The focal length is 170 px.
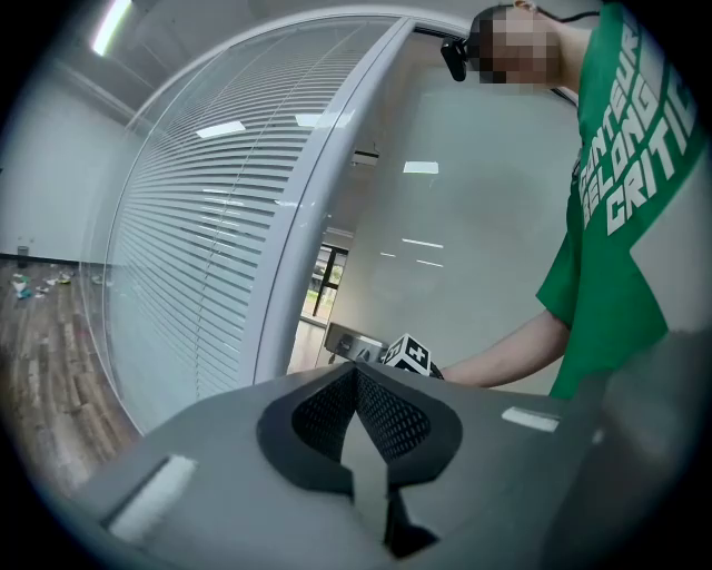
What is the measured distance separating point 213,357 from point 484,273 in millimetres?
1312

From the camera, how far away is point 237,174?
249 millimetres

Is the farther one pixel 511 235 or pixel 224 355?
pixel 511 235

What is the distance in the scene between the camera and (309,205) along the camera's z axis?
0.227m

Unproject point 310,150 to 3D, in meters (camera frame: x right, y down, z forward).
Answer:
(-0.074, -0.213, 0.227)

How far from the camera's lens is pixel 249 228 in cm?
24.1

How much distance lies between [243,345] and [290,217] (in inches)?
8.58

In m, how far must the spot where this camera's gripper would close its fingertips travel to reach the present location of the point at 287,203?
0.236

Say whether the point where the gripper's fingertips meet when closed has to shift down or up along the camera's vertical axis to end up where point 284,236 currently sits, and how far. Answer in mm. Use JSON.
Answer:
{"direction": "up", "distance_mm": 119}

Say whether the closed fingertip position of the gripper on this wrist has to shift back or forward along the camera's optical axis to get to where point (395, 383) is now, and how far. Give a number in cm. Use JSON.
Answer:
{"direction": "back", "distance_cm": 3.2}

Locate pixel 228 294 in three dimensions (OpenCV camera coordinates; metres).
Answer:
(-0.216, 0.021, 0.244)

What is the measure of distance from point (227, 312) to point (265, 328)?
0.087m

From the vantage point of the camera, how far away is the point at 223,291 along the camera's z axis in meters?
0.245

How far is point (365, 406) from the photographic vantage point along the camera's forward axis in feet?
0.288

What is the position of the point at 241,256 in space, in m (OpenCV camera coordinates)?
(-0.187, -0.042, 0.242)

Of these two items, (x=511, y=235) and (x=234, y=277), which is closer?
(x=234, y=277)

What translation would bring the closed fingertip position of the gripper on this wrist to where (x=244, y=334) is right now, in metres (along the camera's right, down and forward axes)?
(-0.189, 0.031, 0.125)

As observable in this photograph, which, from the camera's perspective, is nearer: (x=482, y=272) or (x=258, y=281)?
(x=258, y=281)

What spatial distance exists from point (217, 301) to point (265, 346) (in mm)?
126

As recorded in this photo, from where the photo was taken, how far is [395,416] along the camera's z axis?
6.8 cm

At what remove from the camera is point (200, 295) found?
0.252 m

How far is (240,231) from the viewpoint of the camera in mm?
243

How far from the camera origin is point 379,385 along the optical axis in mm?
79

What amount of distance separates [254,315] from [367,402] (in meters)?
0.219

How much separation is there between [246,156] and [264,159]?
0.179 feet
